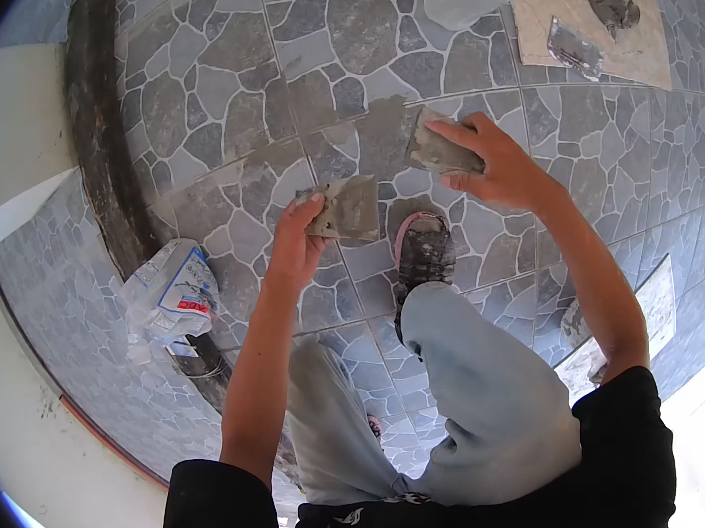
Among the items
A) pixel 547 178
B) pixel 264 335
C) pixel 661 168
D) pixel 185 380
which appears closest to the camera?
pixel 547 178

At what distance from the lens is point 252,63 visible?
41.4 centimetres

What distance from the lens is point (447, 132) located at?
0.307 metres

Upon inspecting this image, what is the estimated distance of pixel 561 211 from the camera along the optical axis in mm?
267

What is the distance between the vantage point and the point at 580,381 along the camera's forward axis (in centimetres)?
51.2

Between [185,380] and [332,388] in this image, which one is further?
[185,380]

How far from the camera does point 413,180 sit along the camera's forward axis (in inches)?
20.17

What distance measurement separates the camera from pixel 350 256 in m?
0.587

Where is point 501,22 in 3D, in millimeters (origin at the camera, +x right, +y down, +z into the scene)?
(244, -431, 351)

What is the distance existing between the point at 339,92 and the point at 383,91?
0.239 feet

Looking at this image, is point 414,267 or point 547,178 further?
point 414,267

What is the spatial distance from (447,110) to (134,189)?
0.641 m

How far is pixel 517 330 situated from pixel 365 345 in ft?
1.294

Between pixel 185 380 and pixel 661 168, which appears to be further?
pixel 185 380

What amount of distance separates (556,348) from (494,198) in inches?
27.52

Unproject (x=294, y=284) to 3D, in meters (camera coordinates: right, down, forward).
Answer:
(-0.079, 0.028, 0.400)

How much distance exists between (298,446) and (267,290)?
30.9cm

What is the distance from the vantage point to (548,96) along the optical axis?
1.342ft

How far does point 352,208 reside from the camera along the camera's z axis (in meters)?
0.377

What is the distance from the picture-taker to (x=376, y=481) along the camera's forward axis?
0.387m

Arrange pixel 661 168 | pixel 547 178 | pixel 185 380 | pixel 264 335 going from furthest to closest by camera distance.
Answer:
pixel 185 380
pixel 661 168
pixel 264 335
pixel 547 178

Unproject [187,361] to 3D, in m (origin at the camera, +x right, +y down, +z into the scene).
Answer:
(-0.443, 0.255, 0.677)

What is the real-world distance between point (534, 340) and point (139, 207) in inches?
40.90
